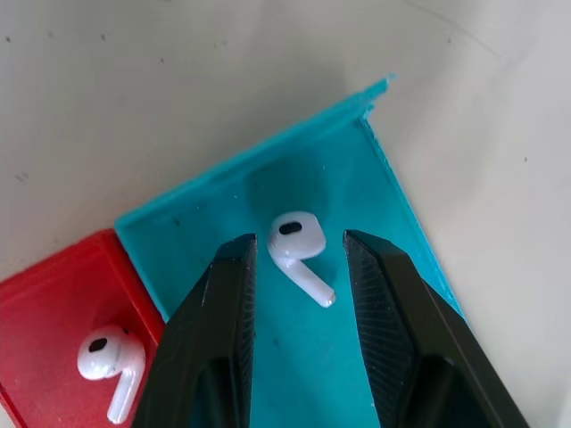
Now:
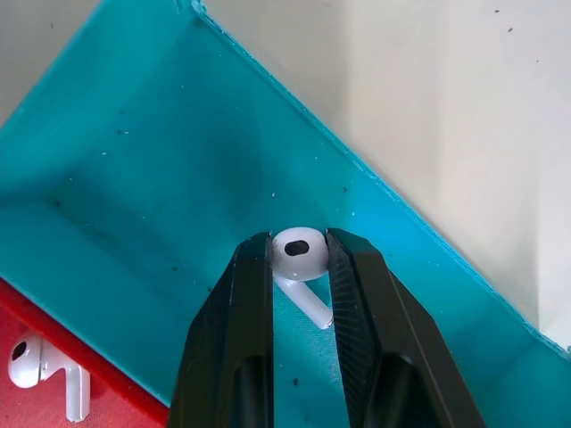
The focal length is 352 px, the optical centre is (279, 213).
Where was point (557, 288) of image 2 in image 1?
out of view
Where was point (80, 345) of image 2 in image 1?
moved
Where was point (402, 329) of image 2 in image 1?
on the gripper
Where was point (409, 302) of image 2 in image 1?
on the gripper
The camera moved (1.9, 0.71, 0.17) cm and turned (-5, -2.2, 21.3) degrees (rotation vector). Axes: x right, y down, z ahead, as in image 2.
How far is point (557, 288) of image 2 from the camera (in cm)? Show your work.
Same point in image 1: out of view, so can't triangulate
Depth ≈ 14.3 cm
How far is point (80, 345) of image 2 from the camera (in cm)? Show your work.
Same point in image 1: it moved, so can't triangulate
Depth ≈ 9.6 cm
